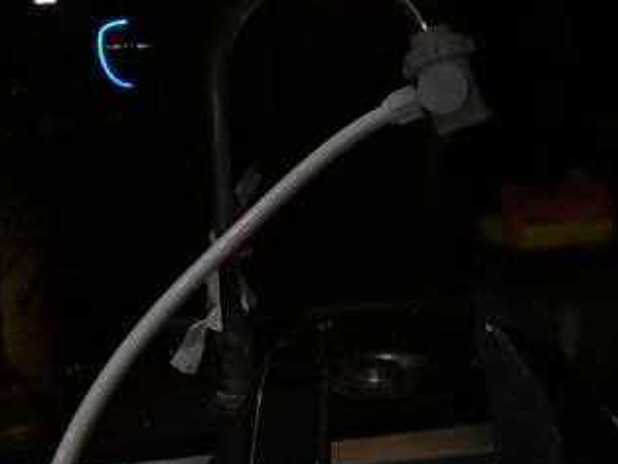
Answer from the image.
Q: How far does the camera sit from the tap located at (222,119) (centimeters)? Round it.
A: 52 centimeters
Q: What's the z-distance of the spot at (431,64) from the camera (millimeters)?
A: 430 millimeters
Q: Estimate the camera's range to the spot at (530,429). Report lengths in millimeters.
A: 87 millimeters
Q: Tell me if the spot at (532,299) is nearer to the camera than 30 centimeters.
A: no
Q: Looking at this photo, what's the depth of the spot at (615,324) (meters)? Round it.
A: 0.54 meters
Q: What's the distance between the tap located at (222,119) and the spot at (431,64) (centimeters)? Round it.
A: 15 centimeters
